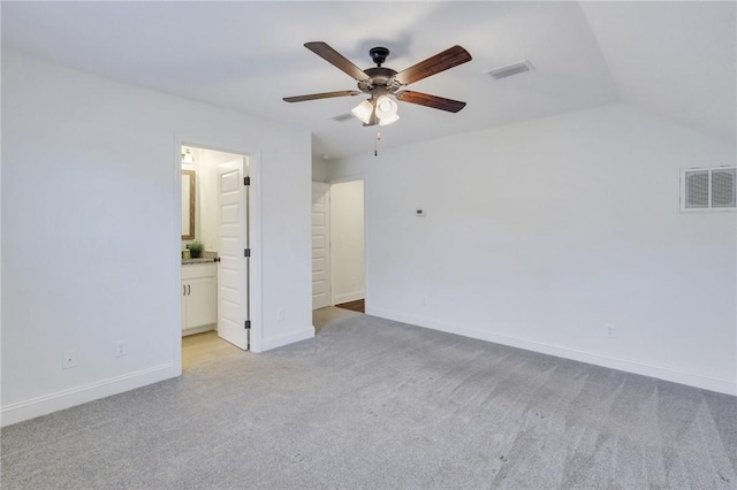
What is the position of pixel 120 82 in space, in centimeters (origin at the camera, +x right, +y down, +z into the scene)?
(-198, -130, 280)

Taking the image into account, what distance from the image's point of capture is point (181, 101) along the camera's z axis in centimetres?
315

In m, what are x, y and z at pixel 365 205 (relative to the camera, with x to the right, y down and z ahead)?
(-0.04, -0.61, 5.39)

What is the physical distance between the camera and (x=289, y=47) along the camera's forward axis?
227 cm

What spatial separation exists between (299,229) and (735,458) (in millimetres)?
3894

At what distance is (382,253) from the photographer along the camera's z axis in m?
5.25

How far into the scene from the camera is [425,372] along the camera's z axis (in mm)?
3223

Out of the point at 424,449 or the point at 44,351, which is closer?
the point at 424,449

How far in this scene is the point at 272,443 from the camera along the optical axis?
2.15 m

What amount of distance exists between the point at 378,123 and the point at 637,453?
103 inches

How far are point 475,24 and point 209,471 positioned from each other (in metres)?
2.92

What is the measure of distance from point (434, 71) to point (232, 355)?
3254mm

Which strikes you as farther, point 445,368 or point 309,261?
point 309,261

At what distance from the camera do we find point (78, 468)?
75.8 inches

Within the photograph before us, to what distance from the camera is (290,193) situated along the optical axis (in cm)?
405

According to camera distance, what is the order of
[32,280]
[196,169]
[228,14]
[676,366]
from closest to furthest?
[228,14] < [32,280] < [676,366] < [196,169]

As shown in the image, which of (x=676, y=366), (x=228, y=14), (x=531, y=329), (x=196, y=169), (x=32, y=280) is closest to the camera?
(x=228, y=14)

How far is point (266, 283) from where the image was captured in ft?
12.6

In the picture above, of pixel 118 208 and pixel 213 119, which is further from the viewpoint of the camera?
pixel 213 119

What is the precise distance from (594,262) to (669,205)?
0.76 m

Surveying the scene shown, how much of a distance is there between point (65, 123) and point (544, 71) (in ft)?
11.7

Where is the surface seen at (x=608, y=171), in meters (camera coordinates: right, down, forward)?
(2.28, -0.69, 3.32)

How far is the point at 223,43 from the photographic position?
7.30 feet
